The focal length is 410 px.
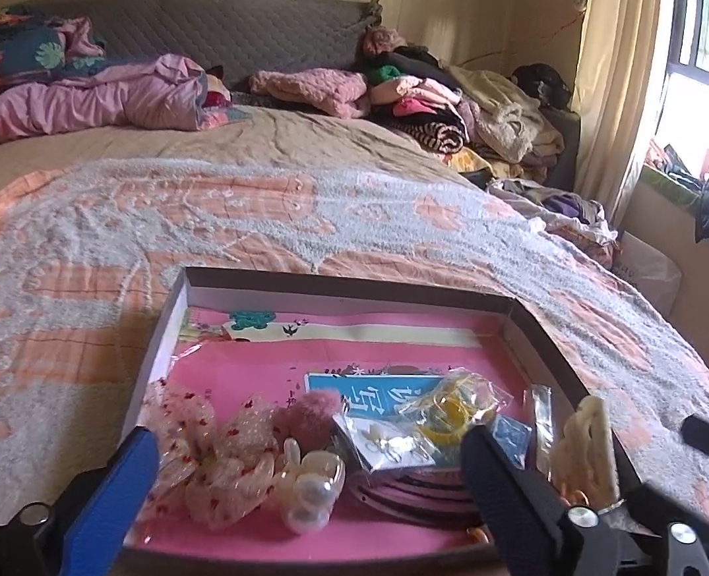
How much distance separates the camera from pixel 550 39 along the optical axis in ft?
5.60

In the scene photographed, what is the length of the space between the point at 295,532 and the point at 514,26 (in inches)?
107.81

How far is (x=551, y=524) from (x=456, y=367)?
10.00 inches

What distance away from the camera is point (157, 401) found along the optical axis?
19.8 cm

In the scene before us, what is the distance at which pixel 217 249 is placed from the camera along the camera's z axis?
1.322ft

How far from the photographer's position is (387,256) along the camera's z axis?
47.6cm

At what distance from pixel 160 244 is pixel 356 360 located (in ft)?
0.81

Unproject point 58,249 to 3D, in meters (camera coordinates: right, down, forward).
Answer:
(-0.309, -0.049, 0.346)

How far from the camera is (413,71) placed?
1566 mm

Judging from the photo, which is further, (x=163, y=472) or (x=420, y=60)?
(x=420, y=60)

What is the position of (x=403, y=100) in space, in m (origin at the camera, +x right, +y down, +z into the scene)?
(0.211, -0.755, 1.512)

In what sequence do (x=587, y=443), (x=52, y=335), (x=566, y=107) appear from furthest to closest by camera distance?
(x=566, y=107), (x=52, y=335), (x=587, y=443)

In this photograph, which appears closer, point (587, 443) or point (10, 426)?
point (10, 426)

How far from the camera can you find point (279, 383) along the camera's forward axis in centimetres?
26.0

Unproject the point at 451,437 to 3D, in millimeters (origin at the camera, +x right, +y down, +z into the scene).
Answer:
(61, 90, 233)

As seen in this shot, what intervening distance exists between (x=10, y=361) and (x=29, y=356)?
0.02 meters

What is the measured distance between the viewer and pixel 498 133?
1.56 metres

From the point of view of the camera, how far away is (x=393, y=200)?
2.204 ft

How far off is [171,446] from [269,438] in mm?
48

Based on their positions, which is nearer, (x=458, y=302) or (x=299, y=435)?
(x=299, y=435)

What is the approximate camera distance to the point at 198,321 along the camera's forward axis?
0.30 metres

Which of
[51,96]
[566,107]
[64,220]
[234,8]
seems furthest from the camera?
[566,107]

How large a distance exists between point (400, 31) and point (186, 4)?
3.800ft
